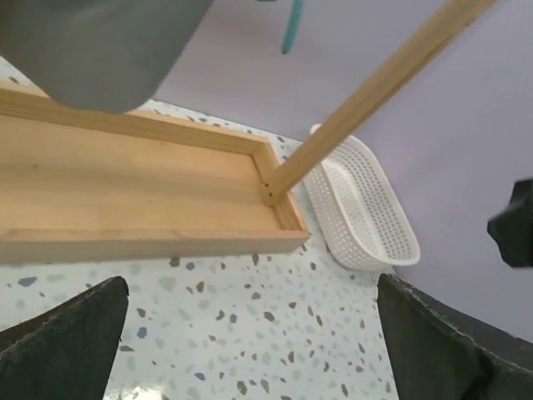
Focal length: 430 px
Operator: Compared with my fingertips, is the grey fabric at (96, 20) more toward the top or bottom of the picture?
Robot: top
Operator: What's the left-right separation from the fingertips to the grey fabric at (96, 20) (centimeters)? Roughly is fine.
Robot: 13 cm to the left
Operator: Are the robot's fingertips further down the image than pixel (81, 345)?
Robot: no
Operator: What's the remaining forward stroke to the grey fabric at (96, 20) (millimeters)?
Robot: 256 mm
